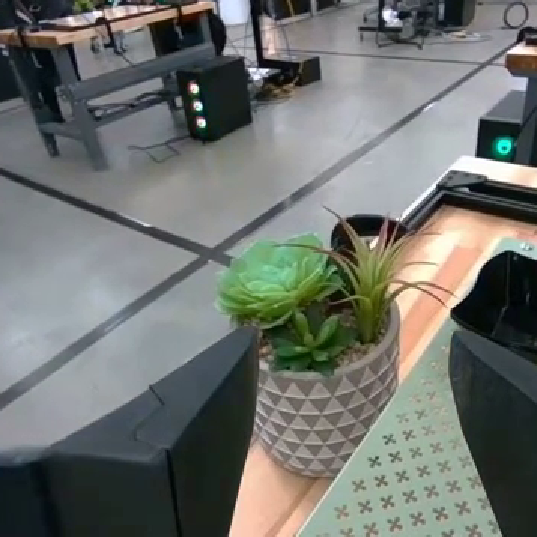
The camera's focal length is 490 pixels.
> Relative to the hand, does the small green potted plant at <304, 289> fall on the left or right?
Left.
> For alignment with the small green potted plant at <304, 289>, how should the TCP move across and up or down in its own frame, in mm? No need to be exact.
Left: 21 millimeters, down: 75 millimeters.
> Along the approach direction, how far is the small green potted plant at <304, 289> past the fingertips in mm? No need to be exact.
223 millimeters.
